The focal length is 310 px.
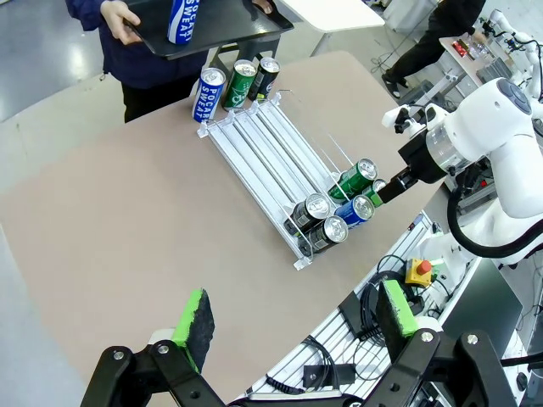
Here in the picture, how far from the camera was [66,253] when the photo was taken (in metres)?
0.477

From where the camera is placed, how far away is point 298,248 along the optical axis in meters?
0.642

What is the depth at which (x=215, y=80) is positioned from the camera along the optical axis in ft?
1.910

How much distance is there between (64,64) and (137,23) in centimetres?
159.1

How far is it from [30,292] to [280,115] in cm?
70.0

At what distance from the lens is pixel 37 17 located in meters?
1.592

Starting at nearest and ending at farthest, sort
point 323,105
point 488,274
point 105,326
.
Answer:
point 105,326, point 323,105, point 488,274

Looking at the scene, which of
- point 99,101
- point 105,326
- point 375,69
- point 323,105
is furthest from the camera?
point 375,69

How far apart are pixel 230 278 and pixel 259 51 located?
148.2 cm

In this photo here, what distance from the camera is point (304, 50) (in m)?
2.321

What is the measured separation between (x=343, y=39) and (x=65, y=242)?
116.26 inches

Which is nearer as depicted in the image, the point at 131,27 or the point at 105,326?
the point at 105,326

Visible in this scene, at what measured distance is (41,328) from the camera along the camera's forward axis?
100.9 cm

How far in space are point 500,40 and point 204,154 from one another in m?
3.134

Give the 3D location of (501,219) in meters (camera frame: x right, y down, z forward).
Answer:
(0.645, 0.035, 0.691)

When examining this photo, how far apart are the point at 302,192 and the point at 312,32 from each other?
239.2cm

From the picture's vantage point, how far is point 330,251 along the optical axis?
67.9 cm

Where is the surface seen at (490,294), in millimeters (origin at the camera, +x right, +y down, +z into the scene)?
(835, 334, 922)

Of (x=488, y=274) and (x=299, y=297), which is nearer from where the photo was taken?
(x=299, y=297)

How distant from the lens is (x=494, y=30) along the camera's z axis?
204.4cm

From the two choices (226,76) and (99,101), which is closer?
(226,76)

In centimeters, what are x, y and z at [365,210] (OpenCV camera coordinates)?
(18.0, 0.7, 57.0)

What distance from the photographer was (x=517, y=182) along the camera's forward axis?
35.1 cm
